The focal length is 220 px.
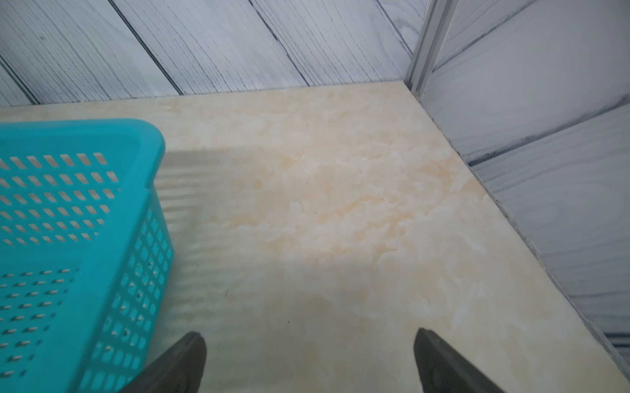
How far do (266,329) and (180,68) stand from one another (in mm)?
401

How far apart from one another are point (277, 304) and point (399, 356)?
0.096 meters

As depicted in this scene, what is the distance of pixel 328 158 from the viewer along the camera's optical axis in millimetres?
274

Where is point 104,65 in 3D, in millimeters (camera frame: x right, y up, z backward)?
(-328, 211, -350)

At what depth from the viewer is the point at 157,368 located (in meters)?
0.067

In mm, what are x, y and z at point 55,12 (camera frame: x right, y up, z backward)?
(-347, 249, -301)

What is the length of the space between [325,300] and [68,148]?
201mm

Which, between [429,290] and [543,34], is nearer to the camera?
[429,290]

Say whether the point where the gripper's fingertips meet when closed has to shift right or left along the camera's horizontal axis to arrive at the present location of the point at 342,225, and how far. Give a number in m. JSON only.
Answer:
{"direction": "right", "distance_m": 0.031}

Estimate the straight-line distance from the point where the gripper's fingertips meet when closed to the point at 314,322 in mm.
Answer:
82

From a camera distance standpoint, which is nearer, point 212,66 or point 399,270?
point 399,270

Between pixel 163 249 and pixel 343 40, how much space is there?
0.375m

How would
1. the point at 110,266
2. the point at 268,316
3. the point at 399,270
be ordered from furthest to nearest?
the point at 399,270, the point at 268,316, the point at 110,266

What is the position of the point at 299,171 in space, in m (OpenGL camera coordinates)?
(-0.013, 0.039, -0.261)

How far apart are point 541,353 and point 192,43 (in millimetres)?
518

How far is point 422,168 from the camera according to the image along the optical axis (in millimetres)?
265

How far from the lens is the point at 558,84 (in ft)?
0.758

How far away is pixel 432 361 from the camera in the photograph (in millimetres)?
81

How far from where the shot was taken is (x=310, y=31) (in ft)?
1.123

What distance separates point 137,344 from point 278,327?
3.63 inches

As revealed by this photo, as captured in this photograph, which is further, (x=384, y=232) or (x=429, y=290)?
(x=384, y=232)

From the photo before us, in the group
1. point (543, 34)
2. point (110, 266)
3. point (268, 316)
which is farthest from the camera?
point (543, 34)

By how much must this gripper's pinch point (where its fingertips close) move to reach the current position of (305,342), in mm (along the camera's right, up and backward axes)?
(-4, -42, -68)

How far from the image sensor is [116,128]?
139 mm

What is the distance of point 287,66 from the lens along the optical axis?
1.232ft

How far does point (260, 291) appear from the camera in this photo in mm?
183

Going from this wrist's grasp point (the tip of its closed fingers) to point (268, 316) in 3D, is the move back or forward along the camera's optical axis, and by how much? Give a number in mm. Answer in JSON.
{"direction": "forward", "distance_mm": 77}
